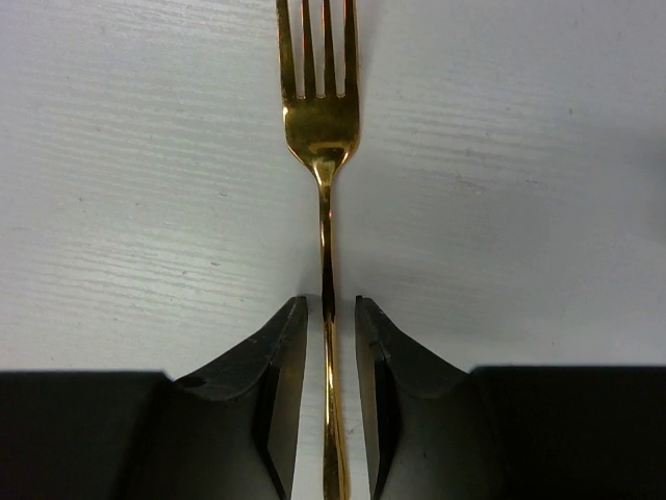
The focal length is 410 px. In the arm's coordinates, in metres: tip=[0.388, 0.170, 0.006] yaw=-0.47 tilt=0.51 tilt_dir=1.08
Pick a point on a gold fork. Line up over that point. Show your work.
Gold fork: at (324, 125)
Where the gripper would land: (329, 305)
Error right in the picture: about 0.000 m
Error up in the picture: about 0.063 m
Picture right, in the arm's axes = (cos(yaw), sin(yaw)) = (cos(-0.47), sin(-0.47)) = (0.892, -0.453)
Picture up, in the arm's axes = (-sin(yaw), cos(yaw)) = (0.453, 0.892)
Move = error right * picture right + error up * picture up = 0.000 * (0.892, -0.453) + 0.063 * (0.453, 0.892) = (0.029, 0.056) m
Target = tip + move = (0.388, 0.170) + (0.029, 0.056) = (0.417, 0.226) m
Length of the move = sqrt(0.029^2 + 0.056^2) = 0.063 m
Lined up already (within 0.02 m)? 0.063 >= 0.02, so no
